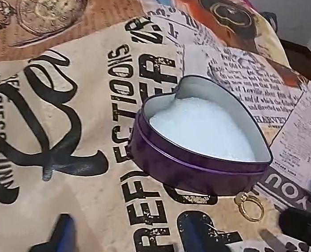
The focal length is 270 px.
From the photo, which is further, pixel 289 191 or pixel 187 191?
pixel 289 191

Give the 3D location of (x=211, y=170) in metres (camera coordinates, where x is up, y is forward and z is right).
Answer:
(-0.028, 0.169, 0.036)

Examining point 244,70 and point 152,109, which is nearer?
point 152,109

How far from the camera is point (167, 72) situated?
262 mm

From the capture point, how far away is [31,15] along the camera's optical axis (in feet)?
1.352

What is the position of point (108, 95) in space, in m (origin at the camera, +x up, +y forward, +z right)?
(0.025, 0.219, -0.038)

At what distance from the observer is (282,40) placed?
74.76 inches

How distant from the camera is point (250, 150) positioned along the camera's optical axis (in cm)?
19.4

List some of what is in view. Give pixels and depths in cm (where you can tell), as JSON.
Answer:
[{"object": "newspaper-print spread", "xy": [40, 88], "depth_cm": 22.9}, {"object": "purple heart-shaped tin", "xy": [202, 150], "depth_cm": 18.0}, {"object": "gold ring", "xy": [248, 206]}]

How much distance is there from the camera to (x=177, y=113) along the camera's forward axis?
20.5 cm

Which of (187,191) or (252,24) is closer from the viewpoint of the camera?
(187,191)

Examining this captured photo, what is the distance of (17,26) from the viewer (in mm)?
396

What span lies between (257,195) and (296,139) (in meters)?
0.099

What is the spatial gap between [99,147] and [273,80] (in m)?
0.237

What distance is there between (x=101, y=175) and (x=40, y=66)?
132 mm

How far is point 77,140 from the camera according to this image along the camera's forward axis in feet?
0.622

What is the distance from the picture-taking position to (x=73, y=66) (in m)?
0.266

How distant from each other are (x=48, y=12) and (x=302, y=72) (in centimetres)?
187.5
